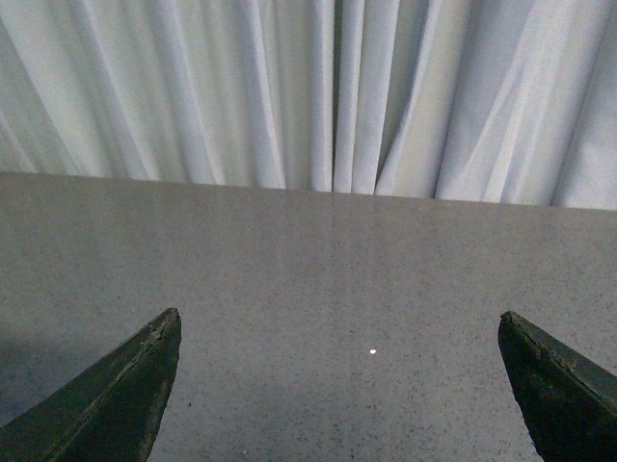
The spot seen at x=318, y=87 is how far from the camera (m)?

Depth: 0.580 m.

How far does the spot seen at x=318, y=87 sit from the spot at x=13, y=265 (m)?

Around 0.503 m, point to point.

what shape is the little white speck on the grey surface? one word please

round

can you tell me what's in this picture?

a mostly empty speckled grey surface with pale hanging curtains behind it and two dark gripper fingers poking in from the lower sides.

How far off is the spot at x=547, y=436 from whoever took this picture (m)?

About 0.081 m from the camera.

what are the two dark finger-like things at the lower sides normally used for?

gripping and picking things up

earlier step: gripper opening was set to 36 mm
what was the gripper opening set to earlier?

it was set to 36 mm.

